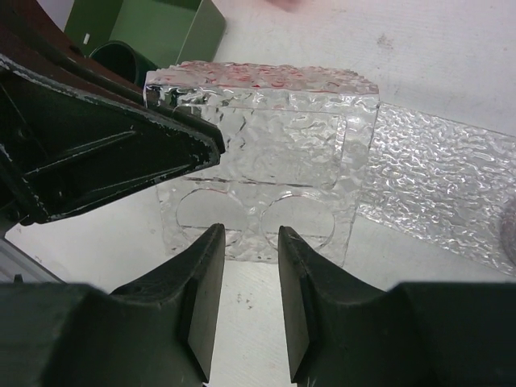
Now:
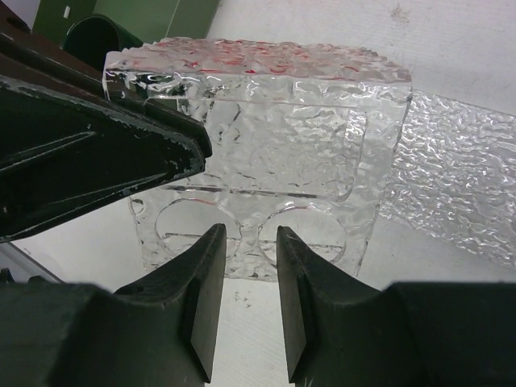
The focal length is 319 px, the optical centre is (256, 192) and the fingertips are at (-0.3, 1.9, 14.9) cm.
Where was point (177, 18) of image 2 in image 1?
[187, 44]
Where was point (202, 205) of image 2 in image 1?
[216, 193]
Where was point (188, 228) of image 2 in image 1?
[203, 214]
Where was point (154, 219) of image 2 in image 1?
[176, 206]
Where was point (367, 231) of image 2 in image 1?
[351, 216]
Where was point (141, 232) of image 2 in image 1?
[164, 218]
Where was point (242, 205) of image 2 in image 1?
[248, 194]
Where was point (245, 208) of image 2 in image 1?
[251, 196]
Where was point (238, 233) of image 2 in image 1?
[244, 218]
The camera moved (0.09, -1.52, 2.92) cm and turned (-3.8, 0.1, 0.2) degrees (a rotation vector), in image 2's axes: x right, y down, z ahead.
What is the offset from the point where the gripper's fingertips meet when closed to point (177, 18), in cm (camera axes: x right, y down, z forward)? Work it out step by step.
Match in image 1: (187, 44)
Lens distortion: small
Corrected for the turn = (187, 44) rotated by (3.8, -0.1, -0.2) degrees = (183, 18)
Parallax in x = 183 - 177 = 6 px, too small to triangulate
Depth ~ 31.6 cm
Right of the camera ~ -7.9 cm
Down from the camera ~ -17.5 cm
From the fingertips = (right, down, depth) - fingertips = (-7.9, -17.5, 31.6) - (-0.3, 1.9, 14.9) = (-7.6, -19.4, 16.7) cm
Between the fingers? no
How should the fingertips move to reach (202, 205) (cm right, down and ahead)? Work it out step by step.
Match in image 1: (216, 193)
Lens distortion: small
Corrected for the turn = (216, 193) rotated by (3.8, -0.1, -0.2) degrees = (215, 172)
Parallax in y = 172 - 205 = -33 px
Pixels from centre = 172 - 192 = -20 px
Depth = (focal length * move down - pixels from centre * move ahead) / parallax = (319 * (-1.52) - (-20) * 2.92) / (-33) = (-484.88 - (-58.4)) / (-33) = -426.48 / (-33) = 12.9 cm
Right of the camera = (x - centre x) * depth / focal length = (202 - 256) * 12.9 / 319 = -2.2 cm
Down from the camera = (y - centre y) * depth / focal length = (205 - 192) * 12.9 / 319 = 0.5 cm
From the fingertips = (right, down, depth) - fingertips = (-2.2, 0.5, 12.9) - (-0.3, 1.9, 14.9) = (-1.9, -1.4, -2.0) cm
Between the fingers? no
